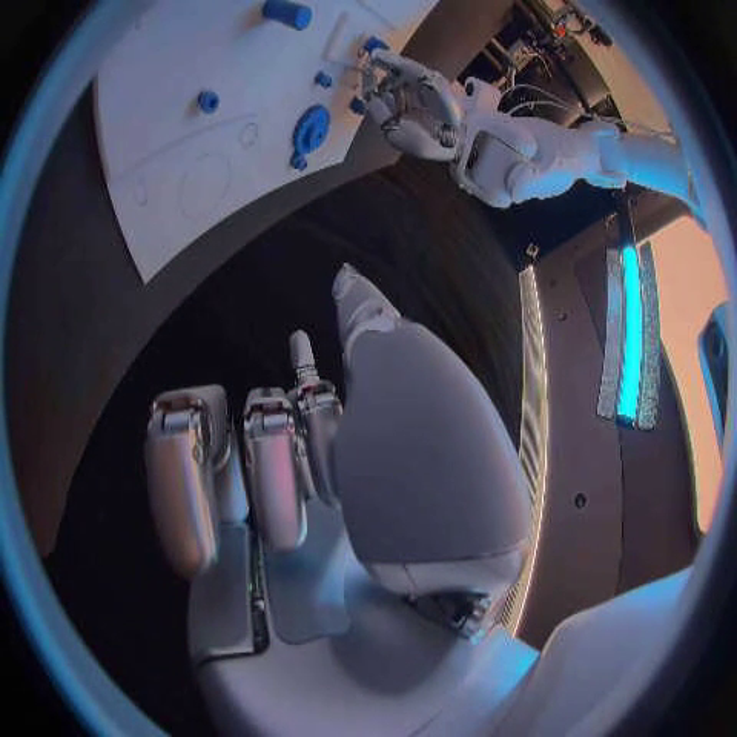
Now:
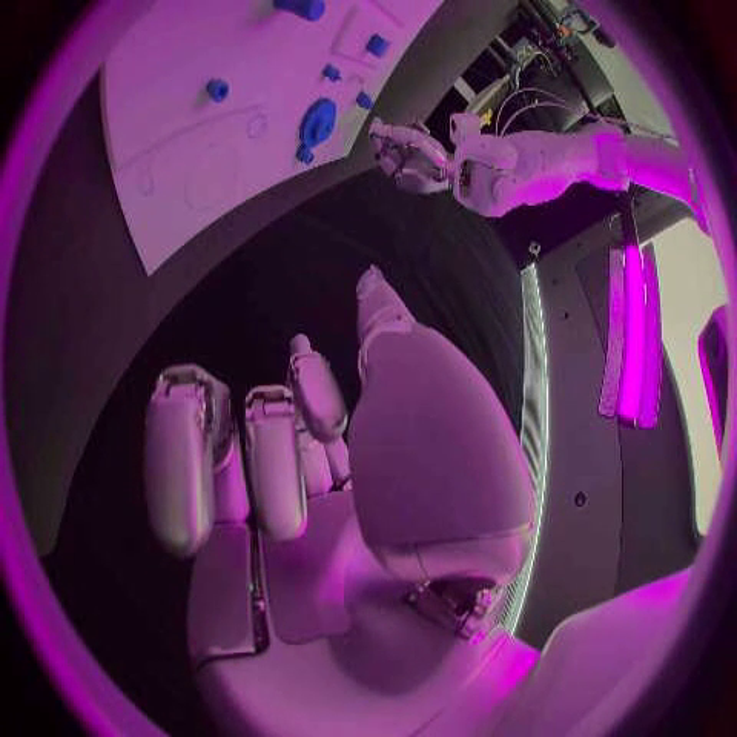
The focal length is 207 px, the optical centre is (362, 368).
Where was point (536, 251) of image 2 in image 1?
[534, 252]
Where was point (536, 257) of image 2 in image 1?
[534, 259]
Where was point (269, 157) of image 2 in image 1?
[263, 165]
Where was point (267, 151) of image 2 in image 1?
[262, 159]
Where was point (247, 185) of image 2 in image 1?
[242, 192]
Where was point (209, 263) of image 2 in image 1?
[206, 269]
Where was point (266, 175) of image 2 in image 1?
[261, 183]
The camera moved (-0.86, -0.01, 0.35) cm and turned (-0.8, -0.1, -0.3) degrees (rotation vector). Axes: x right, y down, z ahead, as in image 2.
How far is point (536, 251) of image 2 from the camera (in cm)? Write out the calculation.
Match in image 1: (534, 252)
Lens distortion: too large to triangulate
Estimated depth ≈ 218.7 cm
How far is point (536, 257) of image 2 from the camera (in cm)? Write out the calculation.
Match in image 1: (534, 259)
Lens distortion: too large to triangulate
Estimated depth ≈ 222.4 cm
